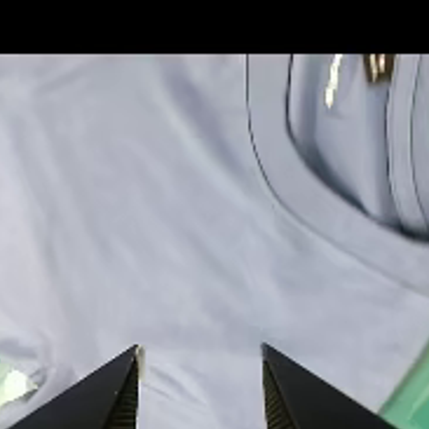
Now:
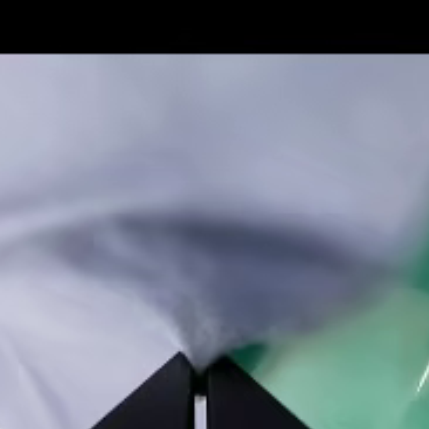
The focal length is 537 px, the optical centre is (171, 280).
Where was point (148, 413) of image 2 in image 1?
on the gripper
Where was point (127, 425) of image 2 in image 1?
on the gripper
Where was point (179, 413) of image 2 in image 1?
on the gripper
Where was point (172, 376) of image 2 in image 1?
on the gripper
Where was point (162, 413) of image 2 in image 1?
on the gripper
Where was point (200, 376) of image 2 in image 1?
on the gripper
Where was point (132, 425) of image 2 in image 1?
on the gripper
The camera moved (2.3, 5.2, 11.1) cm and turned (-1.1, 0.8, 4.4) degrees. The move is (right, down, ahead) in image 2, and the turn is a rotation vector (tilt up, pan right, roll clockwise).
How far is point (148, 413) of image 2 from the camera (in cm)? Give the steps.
Same point in image 1: it moves with the camera, so can't triangulate
Depth ≈ 11.9 cm
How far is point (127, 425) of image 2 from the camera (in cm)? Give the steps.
Same point in image 1: it moves with the camera, so can't triangulate
Depth ≈ 11.3 cm
